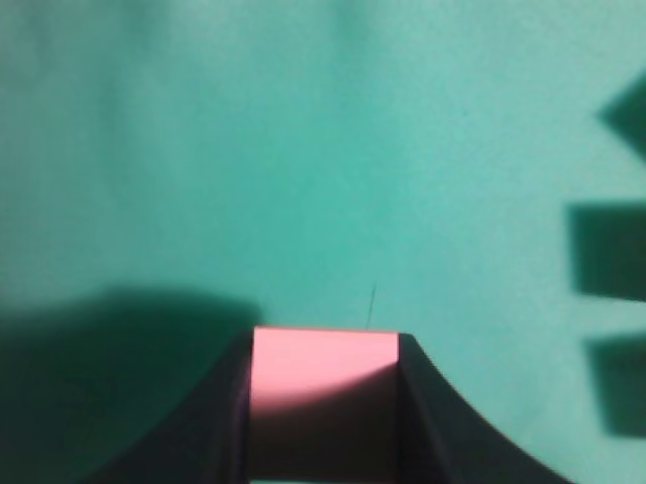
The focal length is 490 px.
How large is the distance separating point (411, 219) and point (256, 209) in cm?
6.2

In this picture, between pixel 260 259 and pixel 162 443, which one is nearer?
pixel 162 443

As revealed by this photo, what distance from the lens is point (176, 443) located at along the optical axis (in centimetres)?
7.4

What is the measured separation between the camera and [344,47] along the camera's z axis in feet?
0.669

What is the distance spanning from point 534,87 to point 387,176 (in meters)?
0.064

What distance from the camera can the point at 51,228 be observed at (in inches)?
8.52

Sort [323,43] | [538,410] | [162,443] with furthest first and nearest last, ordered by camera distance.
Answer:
[323,43]
[538,410]
[162,443]

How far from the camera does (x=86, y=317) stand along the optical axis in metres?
0.206

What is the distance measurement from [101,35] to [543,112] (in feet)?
0.630

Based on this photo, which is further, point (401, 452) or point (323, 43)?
point (323, 43)

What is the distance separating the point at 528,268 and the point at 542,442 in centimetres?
5.8

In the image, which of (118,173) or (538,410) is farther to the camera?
(118,173)

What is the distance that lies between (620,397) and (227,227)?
15.3 centimetres

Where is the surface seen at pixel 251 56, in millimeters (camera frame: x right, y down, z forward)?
(-31, -71, 211)

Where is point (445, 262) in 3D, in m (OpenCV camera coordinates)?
(0.044, 0.014, 0.182)

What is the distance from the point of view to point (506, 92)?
7.40 inches

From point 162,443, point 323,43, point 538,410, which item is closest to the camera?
point 162,443

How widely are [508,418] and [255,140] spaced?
14.0cm

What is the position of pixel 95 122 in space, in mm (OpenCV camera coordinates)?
(-101, -45, 220)

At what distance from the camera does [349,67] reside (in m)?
0.202

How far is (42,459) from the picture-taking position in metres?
0.198

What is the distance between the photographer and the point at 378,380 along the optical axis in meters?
0.100

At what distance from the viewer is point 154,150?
21.2cm
